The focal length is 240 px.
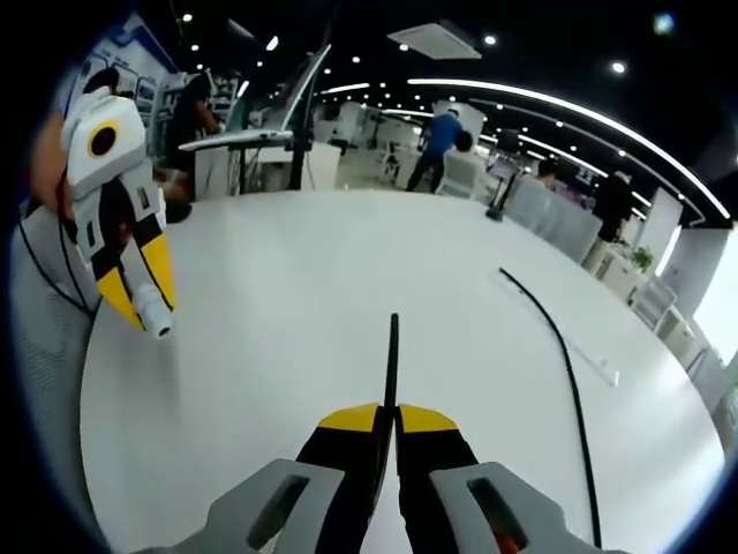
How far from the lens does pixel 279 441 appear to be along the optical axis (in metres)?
0.13

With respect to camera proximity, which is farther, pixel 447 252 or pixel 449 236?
pixel 449 236

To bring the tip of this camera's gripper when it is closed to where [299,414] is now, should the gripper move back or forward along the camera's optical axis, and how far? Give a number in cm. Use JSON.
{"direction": "forward", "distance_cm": 2.2}

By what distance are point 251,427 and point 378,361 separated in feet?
0.39

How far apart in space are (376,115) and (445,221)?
5662 mm

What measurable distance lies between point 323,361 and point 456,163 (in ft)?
9.03

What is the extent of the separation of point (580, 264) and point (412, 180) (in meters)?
3.15

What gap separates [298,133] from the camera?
0.54 metres

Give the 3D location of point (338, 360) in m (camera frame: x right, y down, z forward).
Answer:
(-0.035, 0.061, 0.196)

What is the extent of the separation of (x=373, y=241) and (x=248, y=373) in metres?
0.29

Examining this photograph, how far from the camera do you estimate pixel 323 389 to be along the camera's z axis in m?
0.17

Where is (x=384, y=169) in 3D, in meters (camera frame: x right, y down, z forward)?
(0.085, -2.270, 4.294)

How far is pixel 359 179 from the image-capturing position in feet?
13.09

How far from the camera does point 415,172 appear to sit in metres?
3.37

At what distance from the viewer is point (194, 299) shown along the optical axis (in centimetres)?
20.3

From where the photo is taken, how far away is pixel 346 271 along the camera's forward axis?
30.6 centimetres

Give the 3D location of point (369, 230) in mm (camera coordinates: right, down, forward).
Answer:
(-19, -104, 432)

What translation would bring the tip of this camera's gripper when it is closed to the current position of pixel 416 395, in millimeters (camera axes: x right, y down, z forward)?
(26, 25, 57)

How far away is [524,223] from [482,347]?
0.99 m

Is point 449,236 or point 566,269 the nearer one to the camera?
point 449,236

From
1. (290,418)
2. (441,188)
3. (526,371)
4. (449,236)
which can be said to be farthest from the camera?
(441,188)

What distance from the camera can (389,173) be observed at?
4231 millimetres

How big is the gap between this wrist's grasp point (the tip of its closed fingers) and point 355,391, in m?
0.06

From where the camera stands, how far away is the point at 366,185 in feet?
12.36

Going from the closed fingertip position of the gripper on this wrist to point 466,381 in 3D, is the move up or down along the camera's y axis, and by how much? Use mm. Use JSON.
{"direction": "down", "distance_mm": 24}

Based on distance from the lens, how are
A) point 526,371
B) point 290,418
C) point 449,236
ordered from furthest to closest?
point 449,236, point 526,371, point 290,418

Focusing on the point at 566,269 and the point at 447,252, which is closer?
the point at 447,252
